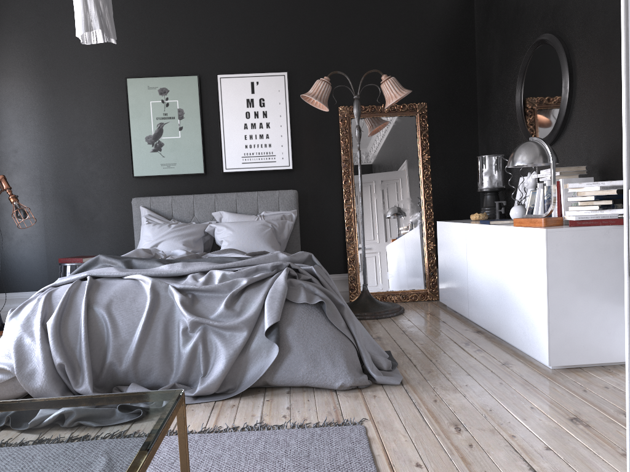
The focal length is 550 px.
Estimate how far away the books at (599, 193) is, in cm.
343.0
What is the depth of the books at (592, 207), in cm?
344.6
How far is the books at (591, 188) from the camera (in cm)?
343.2
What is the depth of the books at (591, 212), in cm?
344.4
